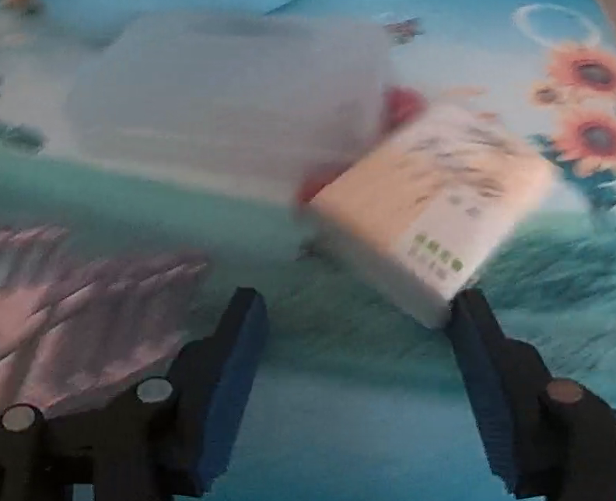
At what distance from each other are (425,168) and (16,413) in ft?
0.354

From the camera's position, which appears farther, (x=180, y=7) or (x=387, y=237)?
(x=180, y=7)

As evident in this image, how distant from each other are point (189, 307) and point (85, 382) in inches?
1.41

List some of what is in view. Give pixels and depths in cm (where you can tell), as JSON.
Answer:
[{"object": "clear plastic box", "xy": [232, 100]}, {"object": "tissue pack", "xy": [435, 194], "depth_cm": 11.4}]

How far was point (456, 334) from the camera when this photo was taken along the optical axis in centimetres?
10.5

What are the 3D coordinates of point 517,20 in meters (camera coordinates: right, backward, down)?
(0.098, -0.190, -0.106)

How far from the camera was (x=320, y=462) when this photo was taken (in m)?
0.101

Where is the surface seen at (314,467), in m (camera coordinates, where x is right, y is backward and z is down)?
(0.000, -0.101, 0.050)

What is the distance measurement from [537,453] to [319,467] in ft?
0.167

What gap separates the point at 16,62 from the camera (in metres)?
0.205

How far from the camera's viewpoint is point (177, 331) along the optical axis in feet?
0.400

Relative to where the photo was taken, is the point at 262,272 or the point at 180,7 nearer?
the point at 262,272

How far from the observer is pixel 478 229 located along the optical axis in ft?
0.358

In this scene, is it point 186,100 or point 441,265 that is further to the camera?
point 186,100

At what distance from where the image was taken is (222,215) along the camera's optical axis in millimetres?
141

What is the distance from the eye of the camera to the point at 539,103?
0.518 feet

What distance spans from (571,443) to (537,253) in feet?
0.239

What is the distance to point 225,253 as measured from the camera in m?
0.134
